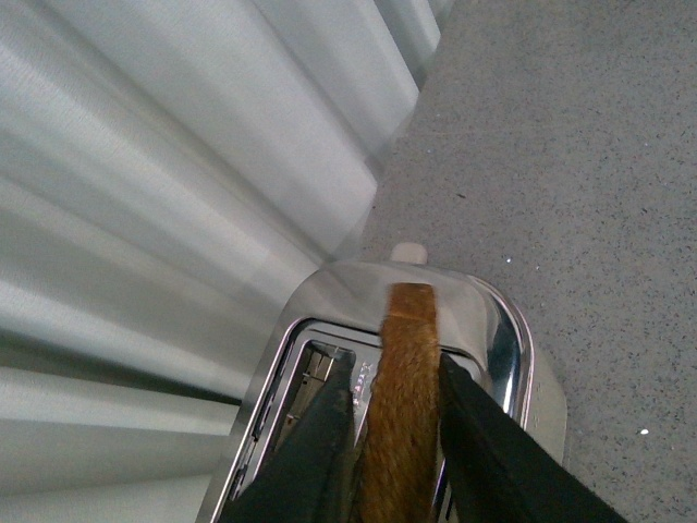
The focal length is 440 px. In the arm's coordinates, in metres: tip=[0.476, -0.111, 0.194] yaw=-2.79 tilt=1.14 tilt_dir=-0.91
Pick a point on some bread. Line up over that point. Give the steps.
Bread: pixel (402, 404)
Going straight down, the gripper lands at: (383, 363)
Offset right in the picture ≈ 0.006 m
Offset up in the picture ≈ -0.011 m
Picture right, in the arm's axes = (cos(yaw), sin(yaw)) = (cos(-2.79), sin(-2.79)) = (-0.939, -0.344)
Picture up, in the arm's axes = (-sin(yaw), cos(yaw)) = (0.344, -0.939)
Move = offset right · picture right + offset up · picture up = 0.006 · (-0.939, -0.344) + (-0.011) · (0.344, -0.939) = (-0.009, 0.008) m
Goal = tip + move = (0.476, -0.111) + (-0.009, 0.008) = (0.467, -0.103) m
Length of the move = √((-0.009)² + 0.008²) = 0.012 m
Lined up to begin with (within 0.02 m)? 0.012 < 0.02, so yes
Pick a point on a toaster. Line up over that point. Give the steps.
Toaster: pixel (496, 339)
Going straight down, the gripper lands at: (383, 363)
Offset right in the picture ≈ 0.001 m
Offset up in the picture ≈ 0.039 m
Picture right, in the arm's axes = (cos(yaw), sin(yaw)) = (cos(-2.79), sin(-2.79)) = (-0.939, -0.344)
Picture up, in the arm's axes = (-sin(yaw), cos(yaw)) = (0.344, -0.939)
Move = offset right · picture right + offset up · picture up = 0.001 · (-0.939, -0.344) + 0.039 · (0.344, -0.939) = (0.012, -0.037) m
Goal = tip + move = (0.476, -0.111) + (0.012, -0.037) = (0.488, -0.148) m
Length of the move = √(0.012² + (-0.037)²) = 0.039 m
Lined up to begin with (within 0.02 m)? 0.039 ≥ 0.02, so no
